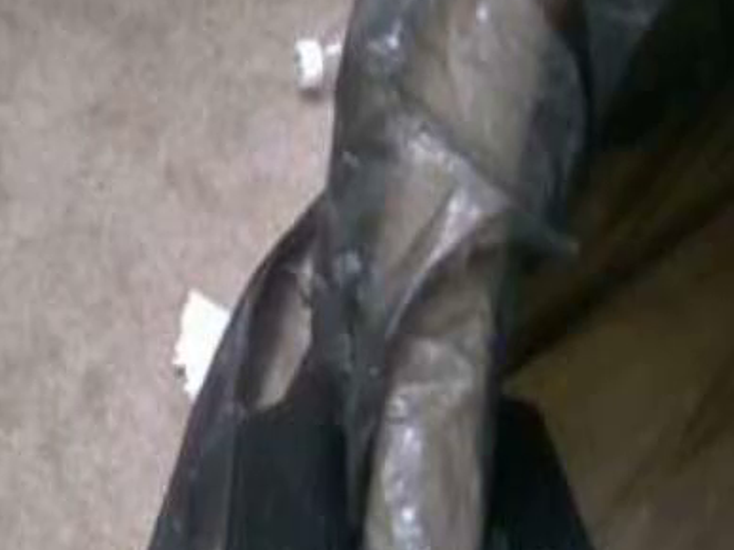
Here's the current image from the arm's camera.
Of the spot at (156, 213) and the spot at (323, 480), the more remote from the camera is the spot at (156, 213).
Looking through the camera, the spot at (139, 200) is about 76.1cm away.
Along the camera's viewing axis, the spot at (262, 126) is 83.8cm out.
The distance from the camera to the spot at (611, 6) is 12.6cm.
The Euclidean distance from the spot at (262, 126) to the spot at (71, 516) measures 35.9cm.
Relative to the camera, the spot at (71, 516) sits at a depth of 55.9cm.
